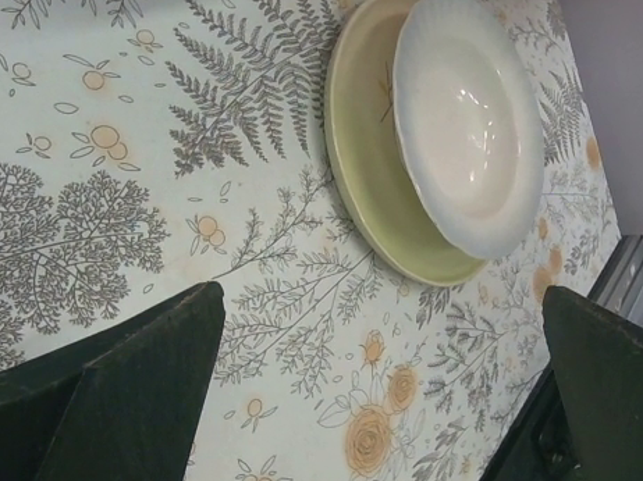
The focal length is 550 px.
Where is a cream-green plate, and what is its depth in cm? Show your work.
Position in the image: (390, 217)
Endpoints: (360, 7), (423, 281)
Size in the image = sqrt((423 - 360)^2 + (281 - 7)^2) = 281 px
Real size: about 18.0 cm
Depth = focal length * real size / size in the image = 550 * 18.0 / 281 = 35.2 cm
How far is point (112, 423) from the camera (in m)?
0.090
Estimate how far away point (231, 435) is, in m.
0.262
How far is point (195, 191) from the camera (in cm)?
26.0
